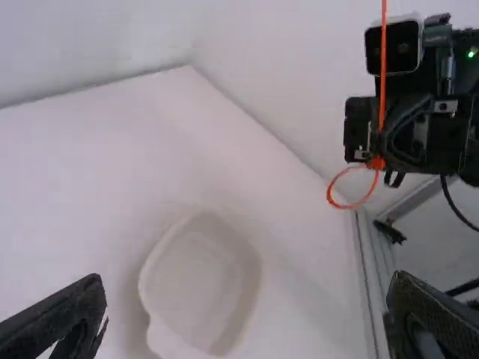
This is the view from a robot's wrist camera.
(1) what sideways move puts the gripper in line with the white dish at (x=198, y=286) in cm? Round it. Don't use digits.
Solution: Left: six centimetres.
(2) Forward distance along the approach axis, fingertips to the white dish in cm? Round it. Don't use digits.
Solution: Twenty-one centimetres.
